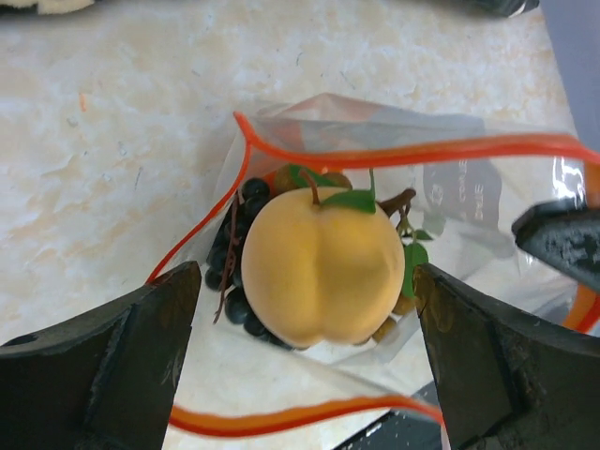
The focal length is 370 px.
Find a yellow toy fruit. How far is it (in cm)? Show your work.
Pixel: (323, 266)
Edges: (302, 347), (338, 206)
Size in pixels = √((338 − 302)² + (347 − 206)²) = 146 px
True size ≈ 7.4 cm
Distance from the camera = focal length × true size ÷ size in pixels = 370 × 7.4 ÷ 146 = 18.8 cm
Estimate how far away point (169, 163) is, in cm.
29.9
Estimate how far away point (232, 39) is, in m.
0.329
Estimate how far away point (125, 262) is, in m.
0.279
